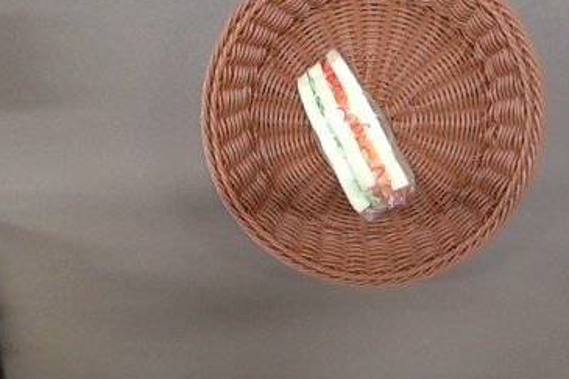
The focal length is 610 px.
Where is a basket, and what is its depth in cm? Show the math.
Location: (460, 39)
Edge pixels: (201, 112), (543, 112)
Span in the image = 543 - 201 = 342 px
Actual span ≈ 29.1 cm
Distance from the camera = focal length × actual span / span in the image = 610 × 29.1 / 342 = 51.9 cm
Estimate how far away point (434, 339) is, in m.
0.642
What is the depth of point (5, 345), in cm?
66.0
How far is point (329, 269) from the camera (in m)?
0.565
